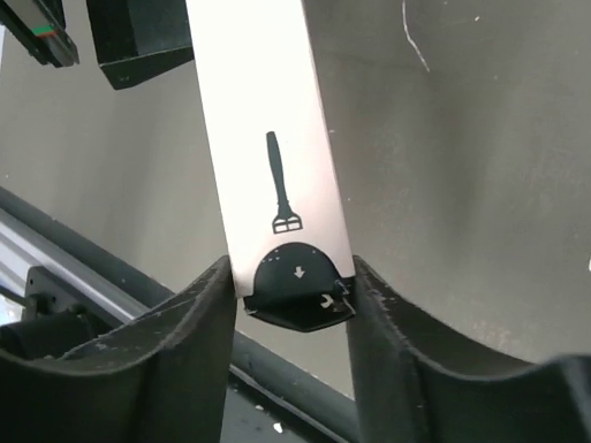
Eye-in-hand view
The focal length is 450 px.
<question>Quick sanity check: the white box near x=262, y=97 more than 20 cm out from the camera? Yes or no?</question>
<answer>No</answer>
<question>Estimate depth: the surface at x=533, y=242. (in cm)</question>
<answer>About 20.3 cm from the camera.</answer>
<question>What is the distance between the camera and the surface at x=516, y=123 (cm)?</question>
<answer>About 20.3 cm.</answer>
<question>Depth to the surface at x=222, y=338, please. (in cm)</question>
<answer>That's 10.8 cm.</answer>
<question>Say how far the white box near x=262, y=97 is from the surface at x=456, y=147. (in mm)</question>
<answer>I get 129 mm.</answer>
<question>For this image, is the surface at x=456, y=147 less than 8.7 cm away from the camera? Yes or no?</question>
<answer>No</answer>
